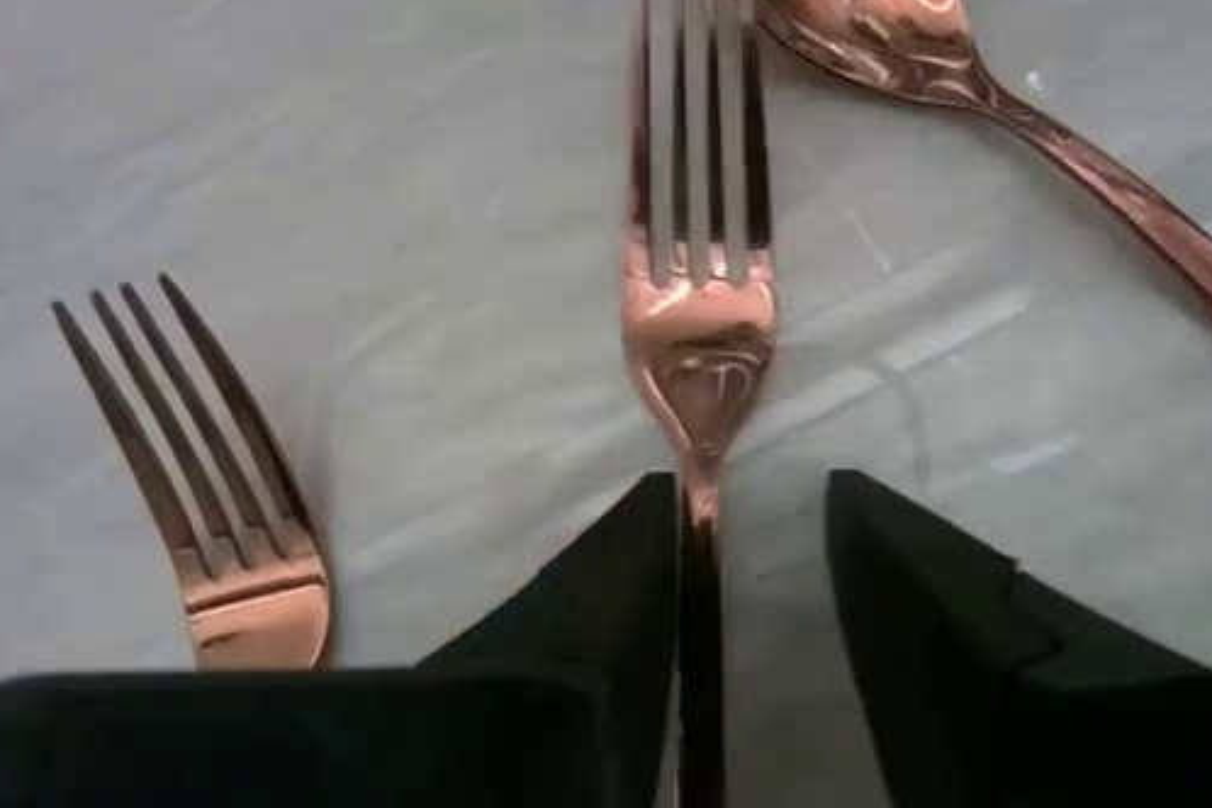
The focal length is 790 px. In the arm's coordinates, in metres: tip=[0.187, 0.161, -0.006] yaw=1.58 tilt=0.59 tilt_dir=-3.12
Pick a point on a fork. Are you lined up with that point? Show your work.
Fork: at (697, 312)
Where the gripper would land: (758, 515)
Gap right in the image ≈ -0.009 m
Gap up in the image ≈ 0.028 m
Image right, in the arm's axes = (cos(yaw), sin(yaw)) = (cos(1.58), sin(1.58)) = (-0.009, 1.000)
Image up, in the arm's axes = (-sin(yaw), cos(yaw)) = (-1.000, -0.009)
Move = gap right * image right + gap up * image up = -0.009 * (-0.009, 1.000) + 0.028 * (-1.000, -0.009) = (-0.028, -0.009) m
New position = tip + move = (0.187, 0.161) + (-0.028, -0.009) = (0.159, 0.152) m
Distance to move = sqrt((-0.028)^2 + (-0.009)^2) = 0.029 m
Lined up (within 0.02 m)? 0.029 >= 0.02, so no
